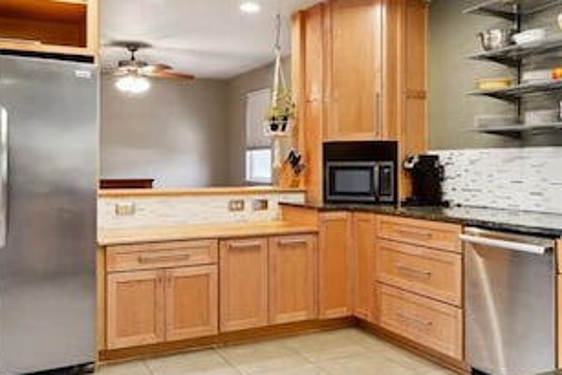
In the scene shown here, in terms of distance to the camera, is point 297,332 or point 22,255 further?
point 297,332

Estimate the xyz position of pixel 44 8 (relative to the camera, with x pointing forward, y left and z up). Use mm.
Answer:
(3750, 1458, 1117)

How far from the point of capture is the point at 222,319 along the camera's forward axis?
387 cm

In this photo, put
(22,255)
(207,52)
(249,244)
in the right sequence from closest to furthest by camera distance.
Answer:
(22,255), (249,244), (207,52)

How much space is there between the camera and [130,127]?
869 cm

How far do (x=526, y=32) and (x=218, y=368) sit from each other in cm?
270

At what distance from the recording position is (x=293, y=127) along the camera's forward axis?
480 centimetres

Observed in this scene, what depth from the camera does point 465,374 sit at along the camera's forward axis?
3349 millimetres

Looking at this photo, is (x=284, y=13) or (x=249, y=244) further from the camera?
(x=284, y=13)

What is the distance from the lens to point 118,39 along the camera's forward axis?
6.23 m

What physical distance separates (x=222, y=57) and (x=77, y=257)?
4.38 metres

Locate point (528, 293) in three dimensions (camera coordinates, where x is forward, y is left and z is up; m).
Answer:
(2.89, -1.22, -0.52)

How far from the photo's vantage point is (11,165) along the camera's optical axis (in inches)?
128

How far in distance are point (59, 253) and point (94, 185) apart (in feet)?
1.36

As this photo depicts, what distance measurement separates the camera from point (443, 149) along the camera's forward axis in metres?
4.32

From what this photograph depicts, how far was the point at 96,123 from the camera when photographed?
3434 millimetres

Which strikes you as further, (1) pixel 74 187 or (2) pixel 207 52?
(2) pixel 207 52

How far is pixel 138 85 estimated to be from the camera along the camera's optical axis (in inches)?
264

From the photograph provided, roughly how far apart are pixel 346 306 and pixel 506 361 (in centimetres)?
138

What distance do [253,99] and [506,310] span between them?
587 centimetres

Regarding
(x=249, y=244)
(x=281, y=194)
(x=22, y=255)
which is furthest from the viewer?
(x=281, y=194)

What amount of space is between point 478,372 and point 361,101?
2.05m

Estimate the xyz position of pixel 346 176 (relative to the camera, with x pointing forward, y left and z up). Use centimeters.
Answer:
(442, -50, 9)
